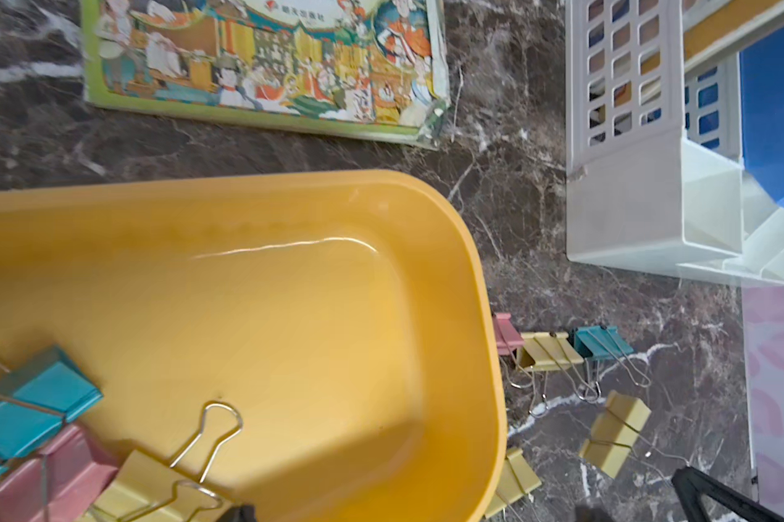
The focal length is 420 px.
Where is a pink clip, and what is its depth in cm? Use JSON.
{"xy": [79, 466], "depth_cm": 15.6}
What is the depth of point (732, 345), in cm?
47.2
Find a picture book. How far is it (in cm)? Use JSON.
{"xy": [273, 26], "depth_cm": 21.8}
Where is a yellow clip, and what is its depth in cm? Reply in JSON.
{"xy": [619, 422], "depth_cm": 26.7}
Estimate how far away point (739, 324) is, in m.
0.484
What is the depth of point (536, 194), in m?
0.320
